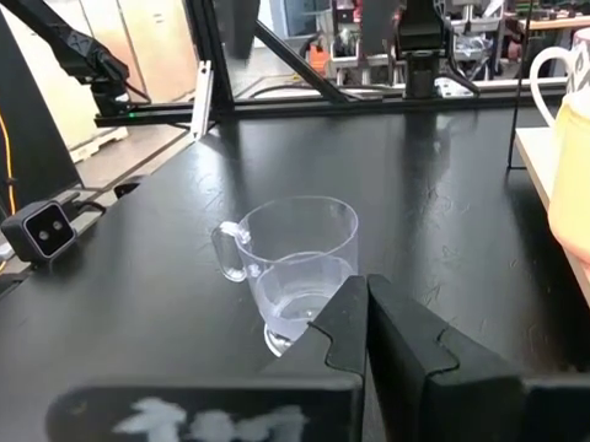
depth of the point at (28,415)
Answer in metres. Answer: Around 0.236 metres.
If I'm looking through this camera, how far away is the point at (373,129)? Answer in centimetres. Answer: Maybe 55.5 centimetres.
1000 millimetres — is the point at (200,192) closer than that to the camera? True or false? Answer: true
